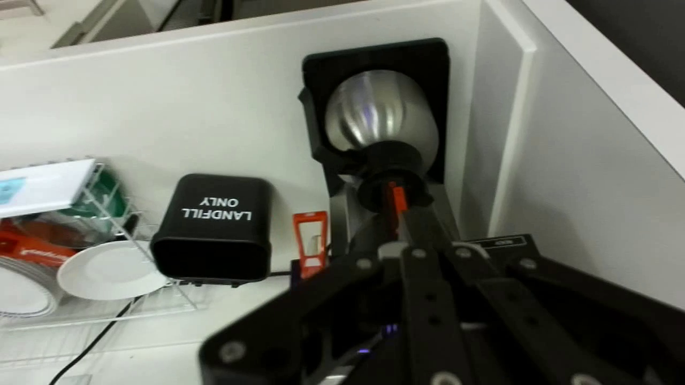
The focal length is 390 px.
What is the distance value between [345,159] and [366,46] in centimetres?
18.6

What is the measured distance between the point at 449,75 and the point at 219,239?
44.3 cm

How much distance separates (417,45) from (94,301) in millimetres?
999

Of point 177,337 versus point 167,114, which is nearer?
point 167,114

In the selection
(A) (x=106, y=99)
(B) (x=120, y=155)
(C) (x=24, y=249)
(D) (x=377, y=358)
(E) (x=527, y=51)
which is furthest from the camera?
(C) (x=24, y=249)

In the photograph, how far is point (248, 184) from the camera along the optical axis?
726mm

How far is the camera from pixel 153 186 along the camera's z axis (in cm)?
75.4

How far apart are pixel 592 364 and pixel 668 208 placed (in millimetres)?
259

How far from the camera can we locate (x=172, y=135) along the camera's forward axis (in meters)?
0.67

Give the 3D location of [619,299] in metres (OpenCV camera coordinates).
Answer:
(0.072, 0.028, 0.103)

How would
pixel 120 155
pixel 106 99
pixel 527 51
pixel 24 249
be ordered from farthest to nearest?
pixel 24 249
pixel 120 155
pixel 106 99
pixel 527 51

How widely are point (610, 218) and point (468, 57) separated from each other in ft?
1.11

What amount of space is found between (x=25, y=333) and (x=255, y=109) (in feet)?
2.95

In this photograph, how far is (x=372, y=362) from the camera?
8.6 centimetres

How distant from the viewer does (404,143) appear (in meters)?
0.53

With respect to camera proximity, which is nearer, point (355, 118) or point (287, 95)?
point (355, 118)

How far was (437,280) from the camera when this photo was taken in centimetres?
10.7

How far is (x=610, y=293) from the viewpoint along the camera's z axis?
0.345ft

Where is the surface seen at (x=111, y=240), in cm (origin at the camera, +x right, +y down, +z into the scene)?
(-47.8, 9.6, 80.2)

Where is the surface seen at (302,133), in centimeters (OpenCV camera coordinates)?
(-7.4, -10.4, 67.9)

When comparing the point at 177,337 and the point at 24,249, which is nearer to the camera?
the point at 24,249

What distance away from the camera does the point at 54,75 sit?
58.5cm

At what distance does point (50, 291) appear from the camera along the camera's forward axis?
2.824 feet
